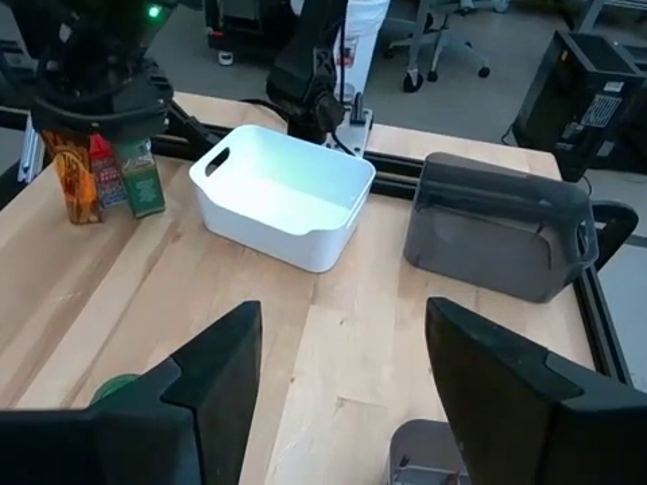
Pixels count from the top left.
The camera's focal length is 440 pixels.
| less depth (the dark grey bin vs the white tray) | dark grey bin |
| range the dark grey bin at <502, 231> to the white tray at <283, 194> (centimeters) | 28.2 |
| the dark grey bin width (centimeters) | 19.8 |
